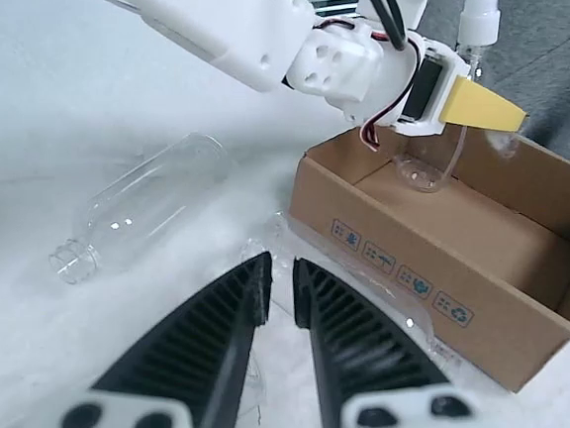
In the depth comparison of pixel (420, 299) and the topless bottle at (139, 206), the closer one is pixel (420, 299).
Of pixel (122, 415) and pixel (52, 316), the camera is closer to pixel (122, 415).
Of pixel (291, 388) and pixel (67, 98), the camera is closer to pixel (291, 388).
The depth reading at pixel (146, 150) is 0.324 metres.
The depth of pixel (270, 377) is 0.209 metres.
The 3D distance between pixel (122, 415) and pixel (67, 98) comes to 0.341 metres.
